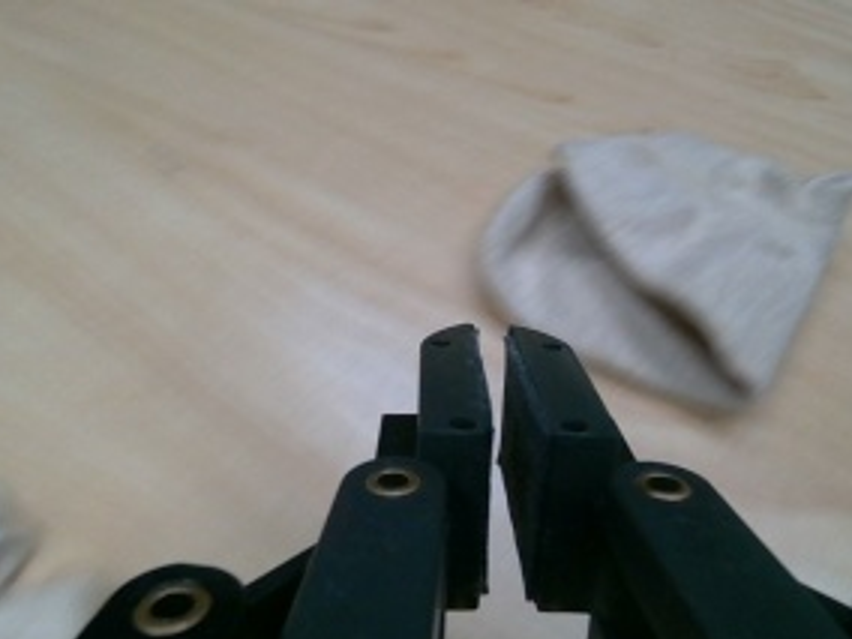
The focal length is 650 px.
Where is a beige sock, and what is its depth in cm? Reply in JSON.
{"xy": [655, 247], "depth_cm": 17.2}
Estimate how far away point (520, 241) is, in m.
0.20
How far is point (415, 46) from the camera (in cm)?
26.1
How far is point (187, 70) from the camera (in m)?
0.25
